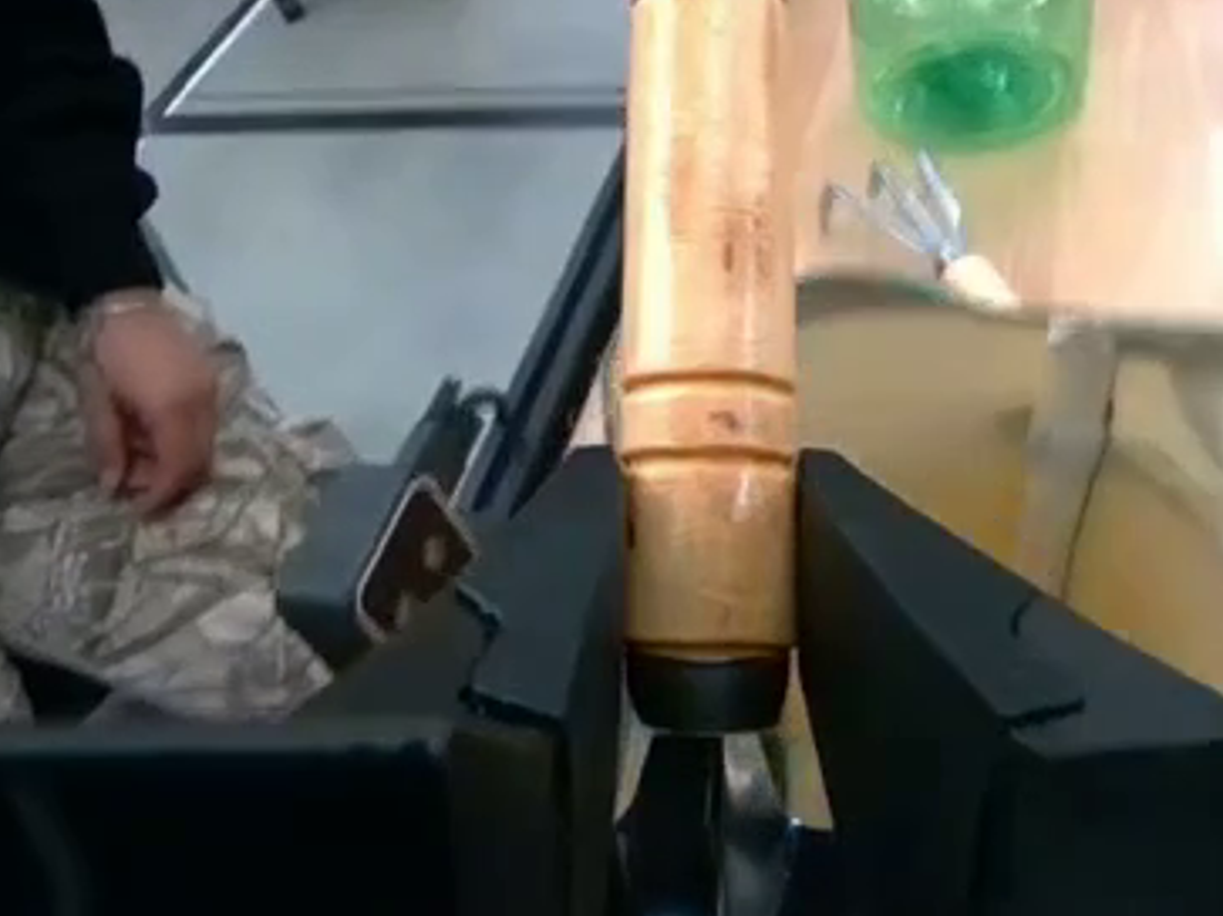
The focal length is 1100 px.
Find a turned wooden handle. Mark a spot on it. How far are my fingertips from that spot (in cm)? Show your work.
Where the fingertips would meet: pixel (717, 501), depth ≈ 10.9 cm
Turned wooden handle: pixel (709, 217), depth ≈ 10.8 cm
Ahead = object depth - fingertip depth = 10.8 - 10.9 = -0.1 cm
Right of the fingertips ≈ -0.1 cm
Down from the fingertips ≈ -2.8 cm
Straight-line distance = sqrt(ahead^2 + right^2 + down^2) = sqrt((-0.1)^2 + (-0.1)^2 + (-2.8)^2) = 2.8 cm
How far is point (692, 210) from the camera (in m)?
0.108
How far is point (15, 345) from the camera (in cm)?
55.7
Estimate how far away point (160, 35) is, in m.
2.670
